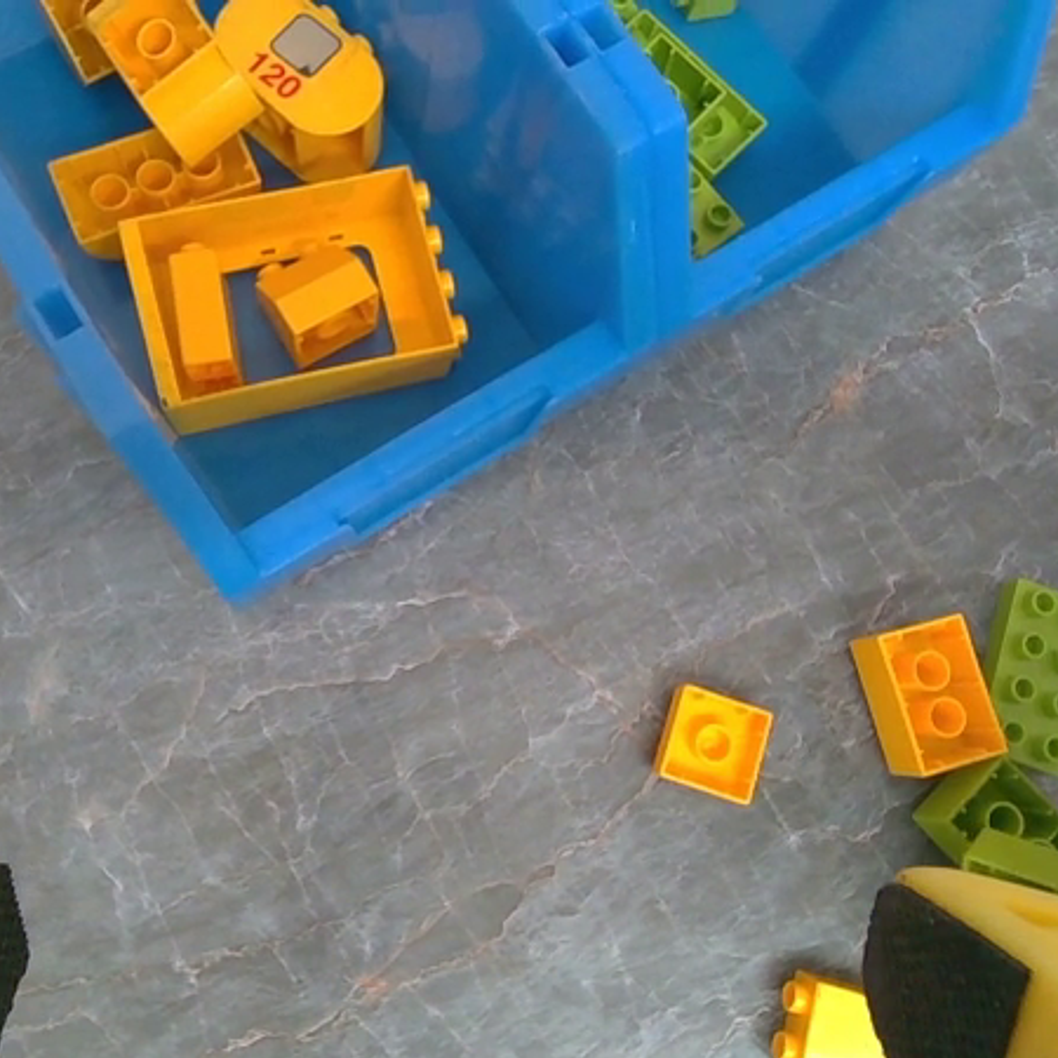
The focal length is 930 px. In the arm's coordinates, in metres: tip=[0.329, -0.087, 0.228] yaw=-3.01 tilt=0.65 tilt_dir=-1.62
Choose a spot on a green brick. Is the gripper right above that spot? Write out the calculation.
Green brick: at (1038, 664)
Where the gripper would land: (367, 792)
Offset right in the picture: about 0.236 m
Offset up in the picture: about 0.040 m
Picture right, in the arm's axes = (cos(yaw), sin(yaw)) = (cos(-3.01), sin(-3.01)) = (-0.991, -0.131)
Picture up, in the arm's axes = (-sin(yaw), cos(yaw)) = (0.131, -0.991)
Move = offset right * picture right + offset up * picture up = 0.236 * (-0.991, -0.131) + 0.040 * (0.131, -0.991) = (-0.229, -0.071) m
Target = tip + move = (0.329, -0.087) + (-0.229, -0.071) = (0.100, -0.158) m
Distance to move = sqrt((-0.229)^2 + (-0.071)^2) = 0.240 m
Lined up (within 0.02 m)? 0.240 >= 0.02, so no
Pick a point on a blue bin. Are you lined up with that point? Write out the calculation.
Blue bin: at (534, 118)
Where the gripper would land: (367, 792)
Offset right in the picture: about 0.044 m
Offset up in the picture: about 0.187 m
Picture right, in the arm's axes = (cos(yaw), sin(yaw)) = (cos(-3.01), sin(-3.01)) = (-0.991, -0.131)
Picture up, in the arm's axes = (-sin(yaw), cos(yaw)) = (0.131, -0.991)
Move = offset right * picture right + offset up * picture up = 0.044 * (-0.991, -0.131) + 0.187 * (0.131, -0.991) = (-0.019, -0.191) m
Target = tip + move = (0.329, -0.087) + (-0.019, -0.191) = (0.310, -0.278) m
Distance to move = sqrt((-0.019)^2 + (-0.191)^2) = 0.192 m
Lined up (within 0.02 m)? 0.192 >= 0.02, so no
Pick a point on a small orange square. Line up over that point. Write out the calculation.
Small orange square: at (713, 741)
Where the gripper would land: (367, 792)
Offset right in the picture: about 0.116 m
Offset up in the picture: about 0.015 m
Picture right, in the arm's axes = (cos(yaw), sin(yaw)) = (cos(-3.01), sin(-3.01)) = (-0.991, -0.131)
Picture up, in the arm's axes = (-sin(yaw), cos(yaw)) = (0.131, -0.991)
Move = offset right * picture right + offset up * picture up = 0.116 * (-0.991, -0.131) + 0.015 * (0.131, -0.991) = (-0.113, -0.030) m
Target = tip + move = (0.329, -0.087) + (-0.113, -0.030) = (0.216, -0.117) m
Distance to move = sqrt((-0.113)^2 + (-0.030)^2) = 0.117 m
Lined up to begin with (within 0.02 m)? 0.117 >= 0.02, so no
